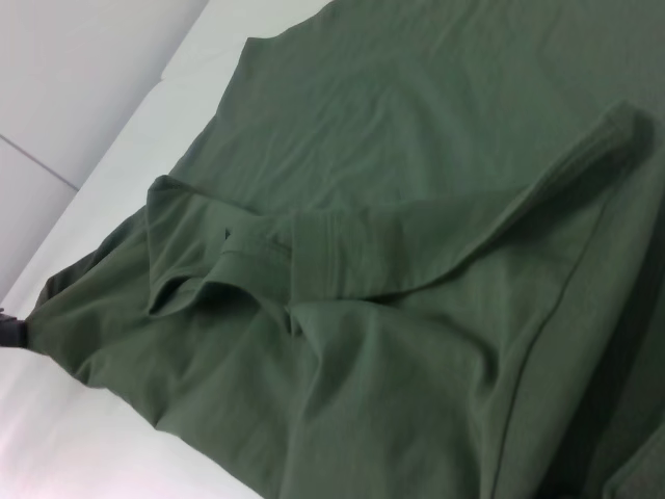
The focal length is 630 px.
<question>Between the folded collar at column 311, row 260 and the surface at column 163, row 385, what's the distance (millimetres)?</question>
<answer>135</answer>
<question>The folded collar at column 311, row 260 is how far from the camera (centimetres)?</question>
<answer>37.9</answer>
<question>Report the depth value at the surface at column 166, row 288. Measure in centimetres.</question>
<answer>49.7</answer>
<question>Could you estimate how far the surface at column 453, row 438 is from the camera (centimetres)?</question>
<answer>25.0</answer>
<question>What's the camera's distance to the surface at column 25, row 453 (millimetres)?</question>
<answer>541</answer>
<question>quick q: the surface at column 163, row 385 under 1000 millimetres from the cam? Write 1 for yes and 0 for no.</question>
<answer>1</answer>
